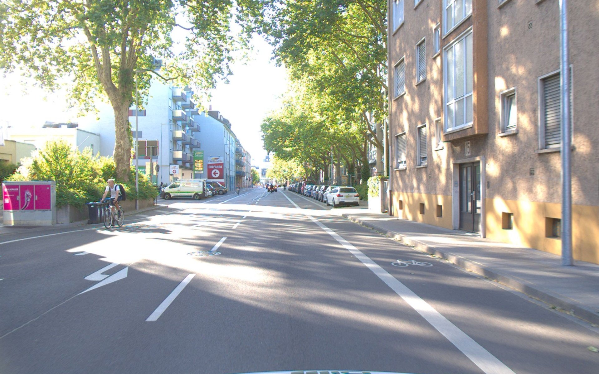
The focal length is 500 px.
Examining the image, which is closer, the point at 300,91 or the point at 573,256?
the point at 573,256

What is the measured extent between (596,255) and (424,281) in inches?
130

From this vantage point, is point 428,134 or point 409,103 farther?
point 409,103

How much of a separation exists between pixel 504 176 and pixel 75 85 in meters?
38.5

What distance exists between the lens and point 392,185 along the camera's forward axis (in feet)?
75.5

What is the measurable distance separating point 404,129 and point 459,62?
237 inches

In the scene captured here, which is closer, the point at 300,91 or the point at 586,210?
the point at 586,210

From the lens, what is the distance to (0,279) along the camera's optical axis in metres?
8.27

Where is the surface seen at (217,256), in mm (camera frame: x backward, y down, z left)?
(-10517, 1442, 1821)

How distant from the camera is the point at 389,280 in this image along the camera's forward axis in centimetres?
789

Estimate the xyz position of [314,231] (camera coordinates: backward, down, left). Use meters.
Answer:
(-16.00, 1.43, -0.34)

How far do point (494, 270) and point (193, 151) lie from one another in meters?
72.2

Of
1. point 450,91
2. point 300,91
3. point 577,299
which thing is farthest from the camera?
point 300,91

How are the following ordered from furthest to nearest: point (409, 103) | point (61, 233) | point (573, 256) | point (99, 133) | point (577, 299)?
point (99, 133), point (409, 103), point (61, 233), point (573, 256), point (577, 299)

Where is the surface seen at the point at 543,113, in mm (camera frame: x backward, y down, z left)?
(-10441, -1387, -4967)

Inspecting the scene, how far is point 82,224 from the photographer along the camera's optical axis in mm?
20962

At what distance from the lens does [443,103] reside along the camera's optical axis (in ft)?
50.2

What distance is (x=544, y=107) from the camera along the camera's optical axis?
10.4m

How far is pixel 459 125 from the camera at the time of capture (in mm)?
14220

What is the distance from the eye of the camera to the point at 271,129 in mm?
72065

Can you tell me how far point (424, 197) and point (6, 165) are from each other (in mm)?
35657

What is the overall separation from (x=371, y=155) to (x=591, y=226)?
58.7m

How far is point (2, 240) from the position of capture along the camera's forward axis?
49.1ft
